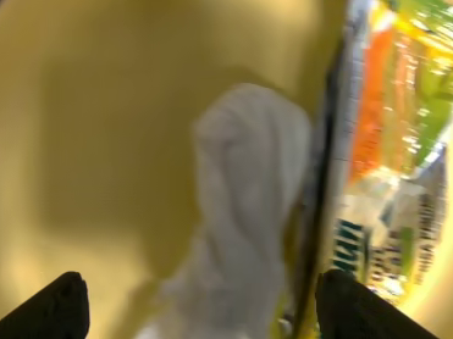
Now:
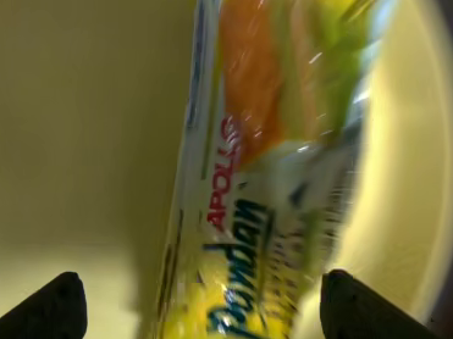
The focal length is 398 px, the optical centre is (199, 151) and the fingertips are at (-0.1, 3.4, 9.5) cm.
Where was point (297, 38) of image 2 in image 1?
[403, 83]
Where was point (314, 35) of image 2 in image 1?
[417, 84]
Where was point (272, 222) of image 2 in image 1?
[368, 239]
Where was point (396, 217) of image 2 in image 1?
out of view
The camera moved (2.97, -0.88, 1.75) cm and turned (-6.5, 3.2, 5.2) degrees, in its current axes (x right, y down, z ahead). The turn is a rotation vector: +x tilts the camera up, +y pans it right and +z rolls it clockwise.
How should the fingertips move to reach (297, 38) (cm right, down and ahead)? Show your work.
In image 1: (403, 83)
Lens distortion: small
Without the rotation = (403, 83) rotated by (6.5, -3.2, -5.2) degrees = (372, 20)
Shift in x = 372 - 297 = 75 px
Pixels from centre = 372 - 199 = 173 px
Depth = (focal length × move right - pixels from centre × move ahead) / shift = (398 × 2.97 - 173 × 1.75) / 75 = (1182.06 - 302.75) / 75 = 879.31 / 75 = 11.7 cm
Right of the camera = (x - centre x) × depth / focal length = (297 - 199) × 11.7 / 398 = 2.9 cm
Down from the camera = (y - centre y) × depth / focal length = (38 - 151) × 11.7 / 398 = -3.3 cm
Offset = (right, down, depth) - fingertips = (2.9, -3.3, 11.7) - (-0.1, 3.4, 9.5) = (3.0, -6.7, 2.2) cm
Between the fingers? no
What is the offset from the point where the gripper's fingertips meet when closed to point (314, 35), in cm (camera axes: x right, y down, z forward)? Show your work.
In image 1: (417, 84)
Lens distortion: small
Without the rotation = (417, 84) rotated by (6.5, -3.2, -5.2) degrees = (386, 20)
Shift in x = 386 - 314 = 72 px
Pixels from centre = 386 - 199 = 187 px
Depth = (focal length × move right - pixels from centre × move ahead) / shift = (398 × 2.97 - 187 × 1.75) / 72 = (1182.06 - 327.25) / 72 = 854.81 / 72 = 11.9 cm
Right of the camera = (x - centre x) × depth / focal length = (314 - 199) × 11.9 / 398 = 3.4 cm
Down from the camera = (y - centre y) × depth / focal length = (35 - 151) × 11.9 / 398 = -3.5 cm
Offset = (right, down, depth) - fingertips = (3.4, -3.5, 11.9) - (-0.1, 3.4, 9.5) = (3.5, -6.9, 2.4) cm
Between the fingers? no
